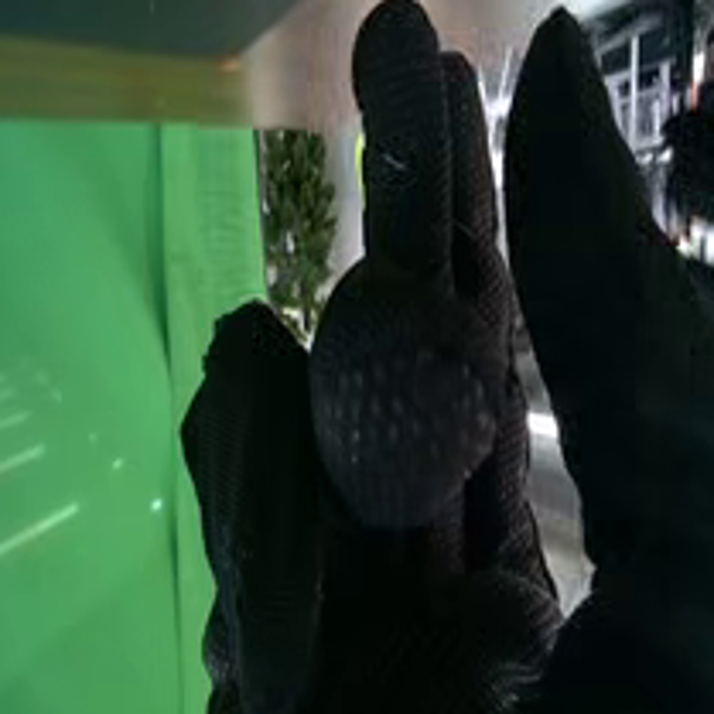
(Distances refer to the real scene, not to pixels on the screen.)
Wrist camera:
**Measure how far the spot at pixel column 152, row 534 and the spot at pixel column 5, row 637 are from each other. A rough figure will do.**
33 cm

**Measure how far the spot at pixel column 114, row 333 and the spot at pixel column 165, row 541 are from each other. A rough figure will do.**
38 cm

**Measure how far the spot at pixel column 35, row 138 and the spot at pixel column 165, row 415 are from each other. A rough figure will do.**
49 cm

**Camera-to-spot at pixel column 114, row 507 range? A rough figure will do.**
107 cm

